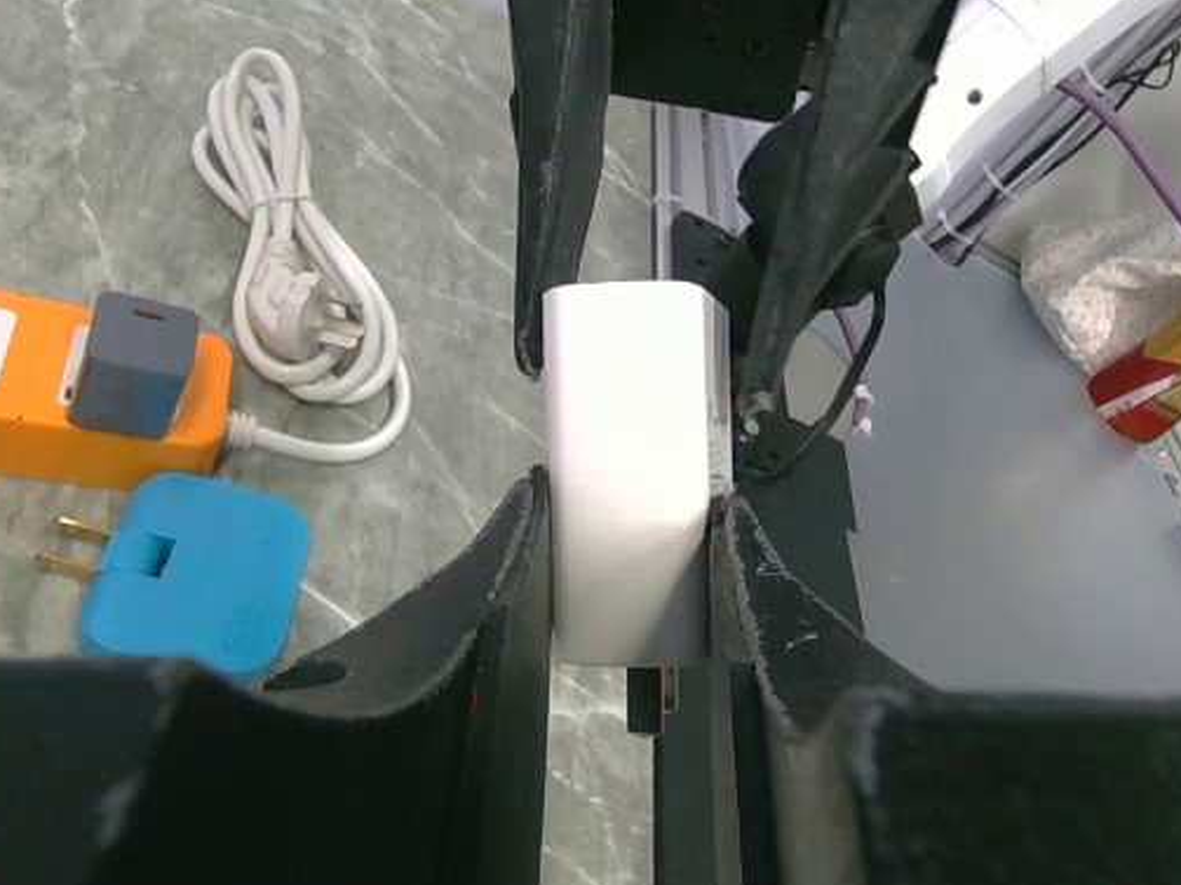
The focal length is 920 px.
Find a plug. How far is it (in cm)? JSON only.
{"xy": [294, 313], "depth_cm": 33.9}
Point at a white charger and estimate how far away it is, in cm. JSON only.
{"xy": [632, 348], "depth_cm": 13.8}
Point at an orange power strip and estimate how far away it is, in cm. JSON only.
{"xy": [8, 348], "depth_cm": 27.9}
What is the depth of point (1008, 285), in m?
0.86
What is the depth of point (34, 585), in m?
0.27
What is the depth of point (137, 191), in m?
0.38
